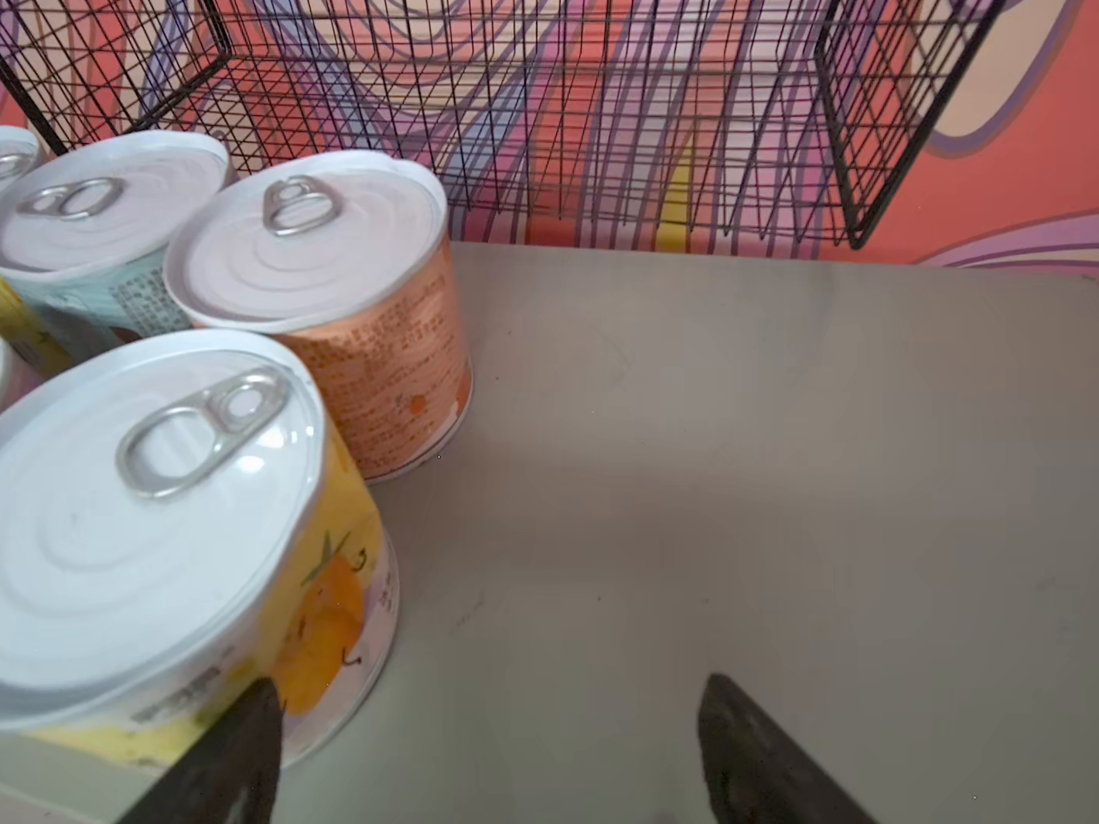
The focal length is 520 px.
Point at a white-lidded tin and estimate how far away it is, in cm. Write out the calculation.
Position in the image: (147, 528)
Edges: (128, 345), (143, 764)
Size in pixels = √((143 − 128)² + (764 − 345)²) = 419 px
Physical size ≈ 7.8 cm
Depth = focal length × physical size ÷ size in pixels = 520 × 7.8 ÷ 419 = 9.7 cm
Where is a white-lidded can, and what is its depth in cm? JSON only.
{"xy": [75, 231], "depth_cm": 15.5}
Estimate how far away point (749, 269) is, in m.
0.203
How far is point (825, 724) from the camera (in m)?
0.113
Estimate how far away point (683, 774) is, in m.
0.110
